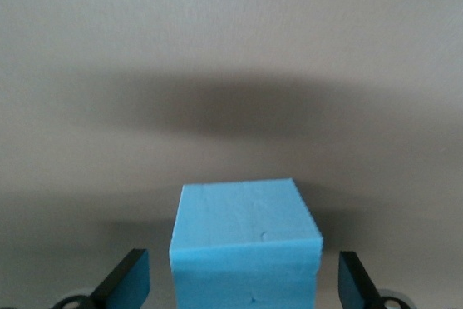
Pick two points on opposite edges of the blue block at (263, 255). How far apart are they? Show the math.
Actual span ≈ 5.9 cm
Opposite edges: (169, 255), (320, 255)
Span in the image = 320 - 169 = 151 px
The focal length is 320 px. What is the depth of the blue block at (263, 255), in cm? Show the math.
Depth = focal length × actual span / span in the image = 320 × 5.9 / 151 = 12.5 cm
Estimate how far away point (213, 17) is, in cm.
15.3
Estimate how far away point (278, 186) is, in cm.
17.1
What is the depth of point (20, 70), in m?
0.147
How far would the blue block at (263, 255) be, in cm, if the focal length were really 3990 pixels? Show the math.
Depth = focal length × actual span / span in the image = 3990 × 5.9 / 151 = 155.9 cm
